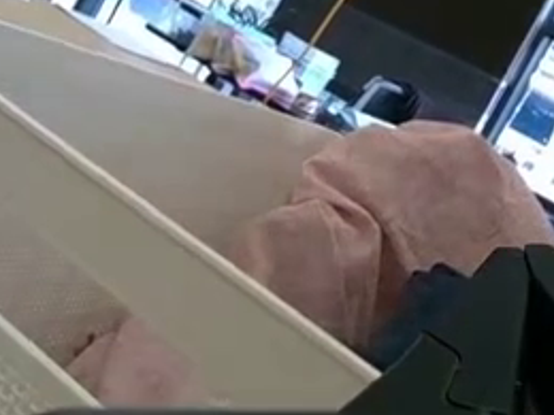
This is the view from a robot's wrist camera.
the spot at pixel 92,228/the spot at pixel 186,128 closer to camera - The spot at pixel 92,228.
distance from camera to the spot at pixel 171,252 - 174 millimeters.
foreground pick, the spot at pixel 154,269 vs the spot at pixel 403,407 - The spot at pixel 403,407.
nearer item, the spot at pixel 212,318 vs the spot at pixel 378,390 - The spot at pixel 378,390.
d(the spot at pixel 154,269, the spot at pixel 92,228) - 21 millimeters.
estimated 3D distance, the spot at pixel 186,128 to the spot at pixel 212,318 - 213 millimeters.
